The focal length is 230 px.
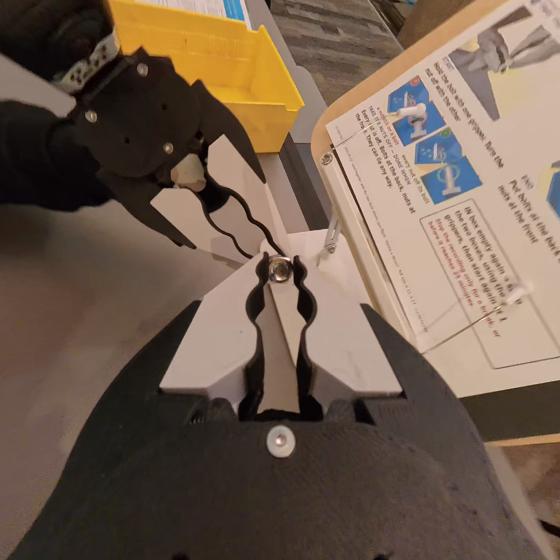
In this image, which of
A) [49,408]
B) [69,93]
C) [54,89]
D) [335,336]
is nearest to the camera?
[335,336]

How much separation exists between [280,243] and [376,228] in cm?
9.8

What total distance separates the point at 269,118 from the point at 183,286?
11.89 inches

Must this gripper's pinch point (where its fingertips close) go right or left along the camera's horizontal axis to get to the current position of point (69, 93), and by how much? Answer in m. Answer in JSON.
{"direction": "left", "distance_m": 0.114}

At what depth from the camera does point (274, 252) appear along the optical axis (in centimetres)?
38.0

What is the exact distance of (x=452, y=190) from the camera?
0.196 meters

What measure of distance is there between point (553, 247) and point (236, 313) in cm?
22.4

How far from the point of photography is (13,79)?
372mm

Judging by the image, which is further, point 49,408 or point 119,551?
point 49,408

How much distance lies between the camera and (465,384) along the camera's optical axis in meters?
0.172

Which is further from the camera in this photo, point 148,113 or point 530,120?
point 530,120

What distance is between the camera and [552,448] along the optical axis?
4.153 feet

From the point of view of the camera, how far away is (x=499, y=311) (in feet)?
0.566

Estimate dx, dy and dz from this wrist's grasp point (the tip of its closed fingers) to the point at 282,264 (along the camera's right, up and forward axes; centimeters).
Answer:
(0.1, -0.5, -0.5)

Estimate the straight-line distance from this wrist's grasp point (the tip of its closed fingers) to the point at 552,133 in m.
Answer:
0.220

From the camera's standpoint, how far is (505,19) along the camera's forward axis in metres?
0.193

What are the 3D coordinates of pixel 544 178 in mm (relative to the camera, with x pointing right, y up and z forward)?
(192, 74, 171)

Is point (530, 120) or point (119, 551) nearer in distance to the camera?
point (119, 551)

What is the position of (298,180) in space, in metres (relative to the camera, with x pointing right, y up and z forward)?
(0.036, 0.195, 0.461)

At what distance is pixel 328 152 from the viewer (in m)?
0.232

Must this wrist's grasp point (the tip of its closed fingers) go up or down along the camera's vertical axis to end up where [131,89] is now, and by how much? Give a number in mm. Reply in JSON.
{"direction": "up", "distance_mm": 97}

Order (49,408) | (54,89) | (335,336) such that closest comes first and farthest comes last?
1. (335,336)
2. (49,408)
3. (54,89)

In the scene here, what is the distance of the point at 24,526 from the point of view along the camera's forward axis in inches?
8.18

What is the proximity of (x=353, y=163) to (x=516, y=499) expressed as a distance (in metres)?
0.537

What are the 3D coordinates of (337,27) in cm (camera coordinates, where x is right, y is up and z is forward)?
(56.3, 248.4, 230.9)

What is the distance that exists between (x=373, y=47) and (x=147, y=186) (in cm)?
335.8

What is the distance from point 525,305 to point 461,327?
0.139 feet
